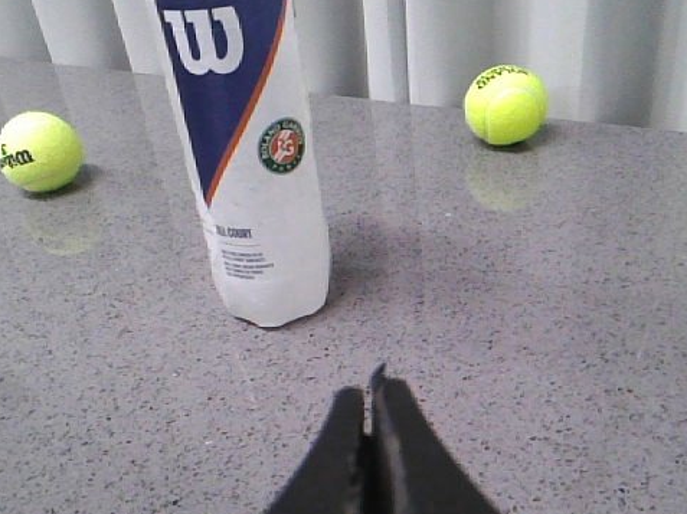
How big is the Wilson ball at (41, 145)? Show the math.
True size ≈ 6.3 cm
Edges: (21, 186), (55, 117)
Apparent size = √((55 − 21)² + (186 − 117)²) = 77 px
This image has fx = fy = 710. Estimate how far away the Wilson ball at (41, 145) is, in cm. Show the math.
Depth = focal length × true size ÷ apparent size = 710 × 6.3 ÷ 77 = 58.1 cm
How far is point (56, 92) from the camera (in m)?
0.843
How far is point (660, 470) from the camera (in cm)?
31.5
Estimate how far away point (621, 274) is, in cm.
44.1
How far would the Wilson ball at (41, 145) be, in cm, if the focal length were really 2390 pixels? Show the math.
Depth = focal length × true size ÷ apparent size = 2390 × 6.3 ÷ 77 = 195.5 cm
